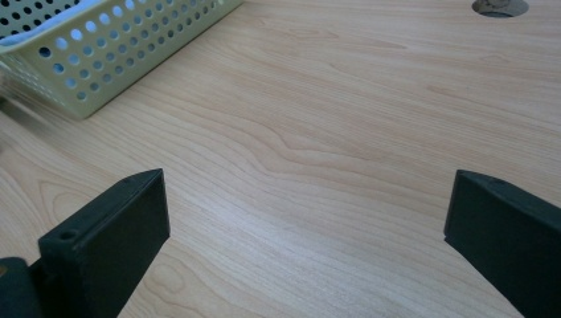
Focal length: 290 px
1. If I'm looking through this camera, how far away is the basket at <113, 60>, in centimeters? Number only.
28.6
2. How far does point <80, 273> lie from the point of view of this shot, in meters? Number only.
0.056
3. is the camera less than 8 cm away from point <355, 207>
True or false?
false
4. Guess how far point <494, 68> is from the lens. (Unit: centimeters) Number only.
24.2
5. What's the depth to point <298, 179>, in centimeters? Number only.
20.2
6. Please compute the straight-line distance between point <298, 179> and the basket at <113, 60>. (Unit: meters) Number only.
0.229
